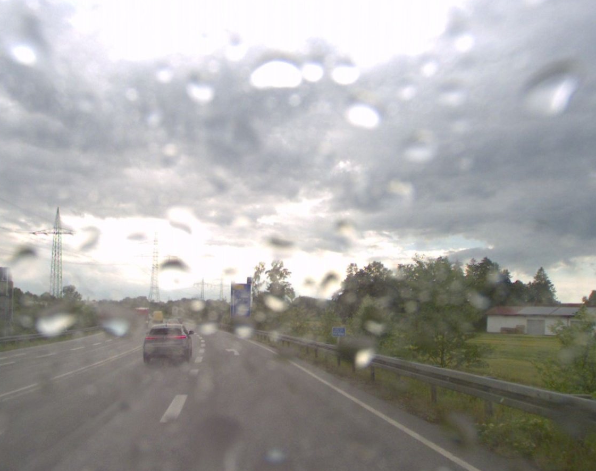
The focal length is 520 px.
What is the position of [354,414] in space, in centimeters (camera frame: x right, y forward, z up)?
(90, 820, -283)

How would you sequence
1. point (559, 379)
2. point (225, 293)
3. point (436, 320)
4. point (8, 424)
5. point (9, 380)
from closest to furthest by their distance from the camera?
point (8, 424) → point (9, 380) → point (559, 379) → point (436, 320) → point (225, 293)

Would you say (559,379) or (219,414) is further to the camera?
(559,379)

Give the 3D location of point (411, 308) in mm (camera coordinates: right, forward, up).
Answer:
(5584, 26883, -3682)

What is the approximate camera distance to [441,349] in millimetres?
26056

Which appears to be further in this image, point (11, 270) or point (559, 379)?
point (11, 270)

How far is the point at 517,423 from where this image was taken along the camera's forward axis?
6.62 m

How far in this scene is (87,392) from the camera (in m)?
10.8

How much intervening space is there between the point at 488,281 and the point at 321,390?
17.2 meters

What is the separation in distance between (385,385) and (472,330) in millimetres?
15435

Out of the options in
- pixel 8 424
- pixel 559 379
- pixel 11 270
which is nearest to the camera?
pixel 8 424

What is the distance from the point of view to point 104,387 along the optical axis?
11648mm

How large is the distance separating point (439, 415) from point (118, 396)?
6428mm

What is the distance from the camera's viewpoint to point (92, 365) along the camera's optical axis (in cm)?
1777

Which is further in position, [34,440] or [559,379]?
[559,379]

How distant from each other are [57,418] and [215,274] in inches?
2468

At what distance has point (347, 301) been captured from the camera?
20129mm

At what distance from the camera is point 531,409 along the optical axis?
6.29 meters

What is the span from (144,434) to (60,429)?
4.60 ft

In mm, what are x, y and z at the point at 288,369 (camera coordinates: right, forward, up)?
(-298, 16051, -4155)

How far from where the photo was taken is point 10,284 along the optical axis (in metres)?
33.4

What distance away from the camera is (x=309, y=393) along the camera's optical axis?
1087 cm

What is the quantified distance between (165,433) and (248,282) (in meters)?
64.4
